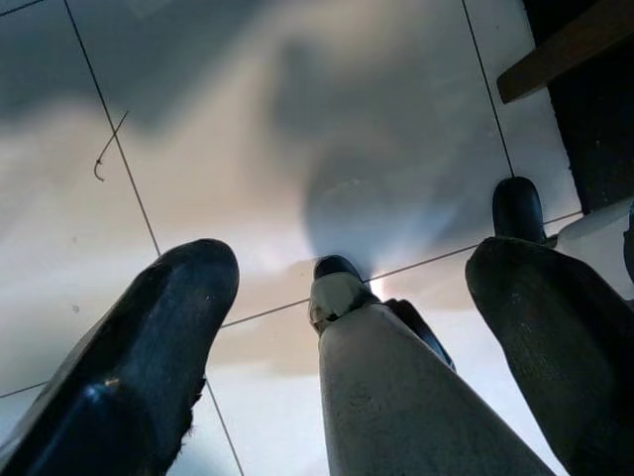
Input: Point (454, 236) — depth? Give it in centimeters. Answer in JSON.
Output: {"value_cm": 63.7}
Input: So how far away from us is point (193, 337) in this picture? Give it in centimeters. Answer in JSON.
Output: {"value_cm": 7.6}
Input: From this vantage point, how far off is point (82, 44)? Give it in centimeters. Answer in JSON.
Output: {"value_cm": 63.6}
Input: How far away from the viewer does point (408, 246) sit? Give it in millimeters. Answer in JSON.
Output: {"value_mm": 642}
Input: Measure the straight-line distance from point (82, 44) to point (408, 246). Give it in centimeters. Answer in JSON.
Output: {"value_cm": 61.1}
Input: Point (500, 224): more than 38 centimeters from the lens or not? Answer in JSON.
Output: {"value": true}
